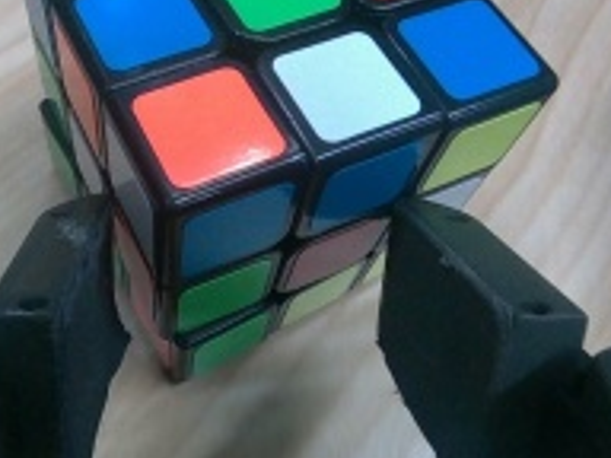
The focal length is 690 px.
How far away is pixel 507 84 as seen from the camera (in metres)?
0.086

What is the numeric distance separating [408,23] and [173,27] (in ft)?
0.095

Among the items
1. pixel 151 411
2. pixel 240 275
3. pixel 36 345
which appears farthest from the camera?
pixel 151 411

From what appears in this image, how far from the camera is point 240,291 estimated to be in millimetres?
90

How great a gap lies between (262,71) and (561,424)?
5.1 centimetres

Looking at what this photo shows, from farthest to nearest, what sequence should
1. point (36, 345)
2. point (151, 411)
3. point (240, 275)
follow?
1. point (151, 411)
2. point (240, 275)
3. point (36, 345)

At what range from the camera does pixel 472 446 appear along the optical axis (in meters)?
0.081

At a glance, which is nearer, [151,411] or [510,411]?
[510,411]

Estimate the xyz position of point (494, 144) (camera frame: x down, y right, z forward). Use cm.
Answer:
(-1.1, 2.4, 9.3)

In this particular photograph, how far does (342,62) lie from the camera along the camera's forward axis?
8.2cm

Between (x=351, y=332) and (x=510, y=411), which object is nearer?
(x=510, y=411)

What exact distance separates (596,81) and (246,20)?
0.388ft

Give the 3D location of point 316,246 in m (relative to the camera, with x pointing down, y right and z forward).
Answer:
(0.002, 0.001, 0.093)

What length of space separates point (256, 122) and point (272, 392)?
6.2 cm

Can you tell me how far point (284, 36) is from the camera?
3.25 inches

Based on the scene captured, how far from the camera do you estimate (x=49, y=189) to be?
0.134 metres

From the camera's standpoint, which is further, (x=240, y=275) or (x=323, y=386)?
(x=323, y=386)

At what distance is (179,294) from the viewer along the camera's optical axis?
0.270 feet

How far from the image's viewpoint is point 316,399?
0.124 meters

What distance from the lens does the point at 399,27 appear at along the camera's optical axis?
0.286 feet

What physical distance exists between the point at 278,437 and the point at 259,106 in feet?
0.214

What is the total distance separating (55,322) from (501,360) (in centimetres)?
4.6

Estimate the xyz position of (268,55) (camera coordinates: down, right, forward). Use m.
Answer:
(-0.020, -0.004, 0.081)
